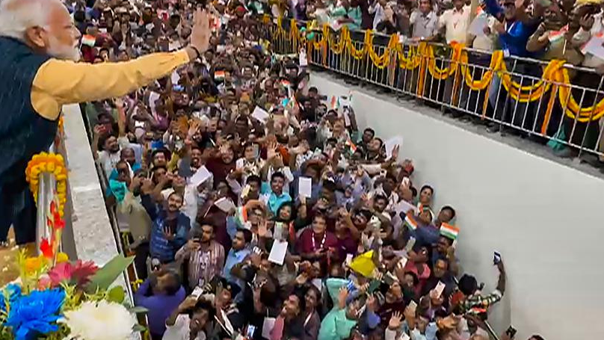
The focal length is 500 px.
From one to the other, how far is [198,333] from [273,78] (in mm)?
4936

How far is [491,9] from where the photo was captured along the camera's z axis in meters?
5.45

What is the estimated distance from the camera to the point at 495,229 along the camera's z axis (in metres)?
5.07

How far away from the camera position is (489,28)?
5.29 m

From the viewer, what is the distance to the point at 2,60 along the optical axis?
134 centimetres

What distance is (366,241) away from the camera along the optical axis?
4.21m

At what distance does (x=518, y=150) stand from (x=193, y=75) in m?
4.26

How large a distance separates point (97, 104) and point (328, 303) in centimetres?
329

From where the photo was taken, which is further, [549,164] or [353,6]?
[353,6]

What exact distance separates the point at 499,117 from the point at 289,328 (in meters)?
3.30

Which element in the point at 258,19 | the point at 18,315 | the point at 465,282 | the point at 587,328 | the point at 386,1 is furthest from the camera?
the point at 258,19

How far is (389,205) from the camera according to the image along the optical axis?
16.1 feet

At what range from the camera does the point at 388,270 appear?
13.1 ft

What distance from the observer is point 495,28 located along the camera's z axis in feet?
16.6

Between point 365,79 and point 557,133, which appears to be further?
point 365,79

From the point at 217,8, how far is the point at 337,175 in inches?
217

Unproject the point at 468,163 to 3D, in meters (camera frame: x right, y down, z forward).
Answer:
(1.78, -0.08, 5.39)

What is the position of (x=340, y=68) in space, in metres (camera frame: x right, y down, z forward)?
(0.63, -1.66, 8.11)

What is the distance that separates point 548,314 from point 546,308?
51 mm

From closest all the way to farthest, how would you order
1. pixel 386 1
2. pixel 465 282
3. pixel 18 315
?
pixel 18 315, pixel 465 282, pixel 386 1

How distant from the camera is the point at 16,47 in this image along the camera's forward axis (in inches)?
53.9

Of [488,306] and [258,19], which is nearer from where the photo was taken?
[488,306]

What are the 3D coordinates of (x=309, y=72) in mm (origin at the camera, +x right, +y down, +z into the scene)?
(134, -1712, 8657)
